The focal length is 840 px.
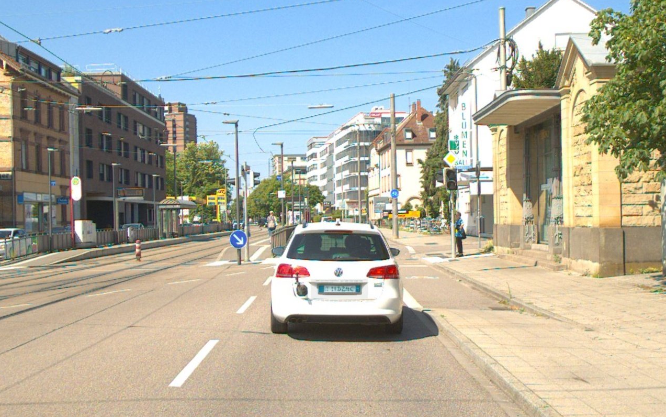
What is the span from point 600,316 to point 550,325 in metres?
1.45

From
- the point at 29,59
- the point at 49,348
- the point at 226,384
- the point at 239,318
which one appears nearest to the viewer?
the point at 226,384

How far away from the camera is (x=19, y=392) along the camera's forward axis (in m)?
7.80

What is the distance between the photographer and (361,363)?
8965 mm

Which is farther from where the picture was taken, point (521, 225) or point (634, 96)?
point (521, 225)

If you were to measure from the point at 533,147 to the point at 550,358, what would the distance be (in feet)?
64.7

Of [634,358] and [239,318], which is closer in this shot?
[634,358]

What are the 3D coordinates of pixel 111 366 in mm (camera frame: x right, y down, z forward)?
(-2334, 1589, 8901)

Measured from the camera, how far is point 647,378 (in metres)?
7.51

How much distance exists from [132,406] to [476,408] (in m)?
2.84

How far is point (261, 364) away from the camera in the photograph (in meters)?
8.92

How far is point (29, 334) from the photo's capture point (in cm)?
1188

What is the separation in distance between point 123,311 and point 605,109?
350 inches

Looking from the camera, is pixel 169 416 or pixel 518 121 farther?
pixel 518 121

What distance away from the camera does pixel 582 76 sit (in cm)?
1992

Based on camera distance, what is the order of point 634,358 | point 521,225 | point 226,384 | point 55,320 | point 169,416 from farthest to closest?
point 521,225
point 55,320
point 634,358
point 226,384
point 169,416

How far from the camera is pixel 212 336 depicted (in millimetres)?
10966

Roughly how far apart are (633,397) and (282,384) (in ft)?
10.1

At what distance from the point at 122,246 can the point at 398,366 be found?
37.8m

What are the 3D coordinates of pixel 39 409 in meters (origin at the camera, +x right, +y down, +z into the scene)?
(-2.44, 1.60, 7.04)

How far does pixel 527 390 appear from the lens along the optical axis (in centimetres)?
713

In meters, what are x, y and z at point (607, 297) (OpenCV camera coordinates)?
(4.73, 1.46, 14.50)

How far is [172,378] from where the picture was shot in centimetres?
825
